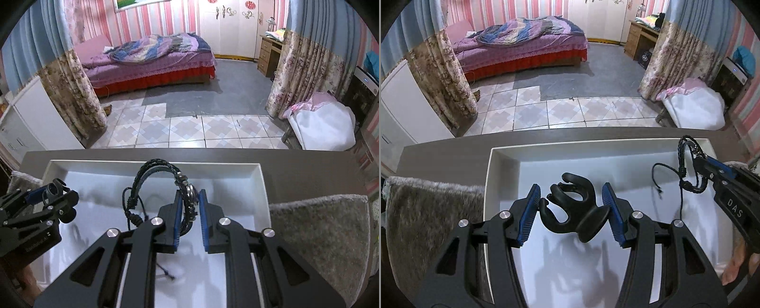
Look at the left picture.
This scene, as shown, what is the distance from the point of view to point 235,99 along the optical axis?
5.234 ft

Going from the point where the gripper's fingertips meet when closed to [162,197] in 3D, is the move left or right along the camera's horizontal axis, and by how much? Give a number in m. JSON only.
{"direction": "left", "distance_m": 0.035}

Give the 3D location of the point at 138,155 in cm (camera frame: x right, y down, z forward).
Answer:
(-7.6, 0.0, 20.6)

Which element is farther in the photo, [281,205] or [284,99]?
[284,99]

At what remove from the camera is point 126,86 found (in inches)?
67.94

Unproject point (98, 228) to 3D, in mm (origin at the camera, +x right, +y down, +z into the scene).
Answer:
(-119, 94, 145)

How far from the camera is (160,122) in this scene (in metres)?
1.403

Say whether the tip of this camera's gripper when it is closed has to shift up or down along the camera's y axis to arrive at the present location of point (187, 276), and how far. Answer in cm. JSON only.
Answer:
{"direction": "down", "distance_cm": 9.2}

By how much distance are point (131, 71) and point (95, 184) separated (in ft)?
6.085

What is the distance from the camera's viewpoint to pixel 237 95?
5.410 ft

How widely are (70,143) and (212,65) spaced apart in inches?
68.66

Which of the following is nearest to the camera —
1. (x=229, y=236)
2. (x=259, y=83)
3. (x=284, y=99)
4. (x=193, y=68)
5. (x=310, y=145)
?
(x=229, y=236)

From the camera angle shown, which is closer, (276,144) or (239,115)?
(276,144)

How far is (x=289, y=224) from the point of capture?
0.139 meters

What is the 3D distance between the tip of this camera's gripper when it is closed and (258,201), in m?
0.077

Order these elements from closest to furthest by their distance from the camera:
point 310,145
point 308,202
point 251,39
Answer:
point 308,202 → point 310,145 → point 251,39

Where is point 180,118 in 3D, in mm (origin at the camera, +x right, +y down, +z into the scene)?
(-88, -366, 1414)

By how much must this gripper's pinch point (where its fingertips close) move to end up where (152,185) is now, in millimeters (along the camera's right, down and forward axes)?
(-48, 2, 49)

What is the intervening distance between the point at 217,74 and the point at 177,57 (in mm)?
854

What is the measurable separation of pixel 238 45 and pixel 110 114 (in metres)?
2.854

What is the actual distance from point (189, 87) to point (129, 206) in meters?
1.897

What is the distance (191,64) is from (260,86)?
1.077 meters

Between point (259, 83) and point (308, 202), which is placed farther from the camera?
point (259, 83)

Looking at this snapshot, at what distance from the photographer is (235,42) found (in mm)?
2297

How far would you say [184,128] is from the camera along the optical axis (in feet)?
4.361

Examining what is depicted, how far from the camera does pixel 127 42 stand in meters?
2.345

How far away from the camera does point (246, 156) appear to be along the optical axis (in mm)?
209
